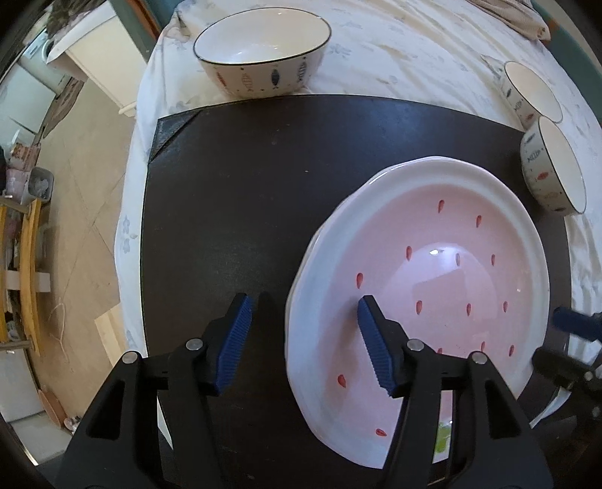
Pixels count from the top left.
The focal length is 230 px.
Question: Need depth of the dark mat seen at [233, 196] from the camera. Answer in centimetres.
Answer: 15.8

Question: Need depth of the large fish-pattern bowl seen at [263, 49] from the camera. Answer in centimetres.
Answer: 18.0

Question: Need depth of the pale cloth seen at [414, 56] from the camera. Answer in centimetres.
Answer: 19.1

